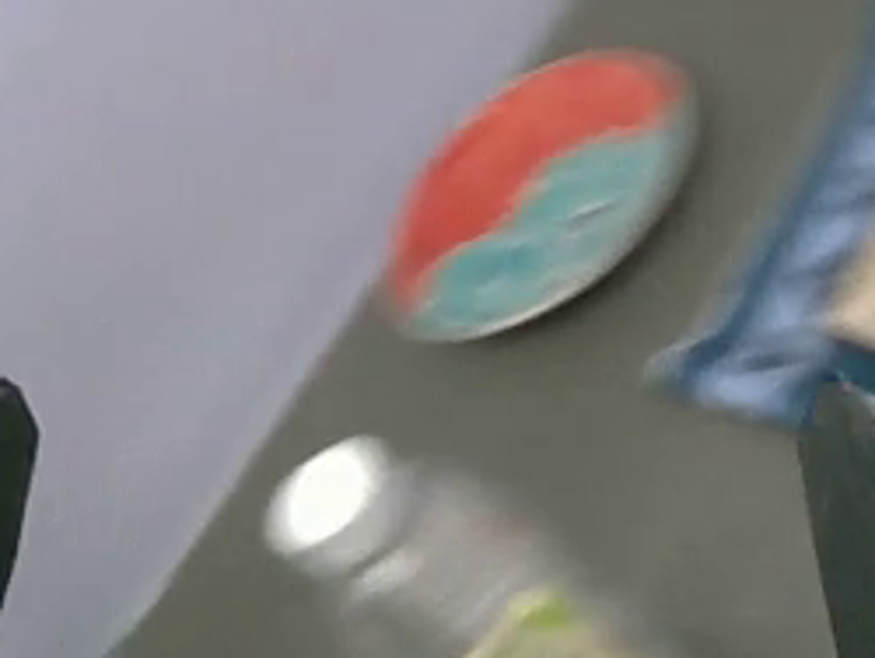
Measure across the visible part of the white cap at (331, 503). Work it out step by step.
Physical span ≈ 3.9 cm
Endpoints: (306, 465), (368, 558)
Span in the image = √((368 - 306)² + (558 - 465)²) = 112 px
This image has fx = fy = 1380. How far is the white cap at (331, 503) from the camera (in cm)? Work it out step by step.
Distance from the camera = focal length · physical span / span in the image = 1380 · 3.9 / 112 = 48.1 cm
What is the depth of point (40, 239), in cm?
88.4
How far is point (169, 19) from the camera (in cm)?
91.3
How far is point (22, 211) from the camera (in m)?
0.875
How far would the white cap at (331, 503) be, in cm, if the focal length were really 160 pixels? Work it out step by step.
Distance from the camera = focal length · physical span / span in the image = 160 · 3.9 / 112 = 5.6 cm
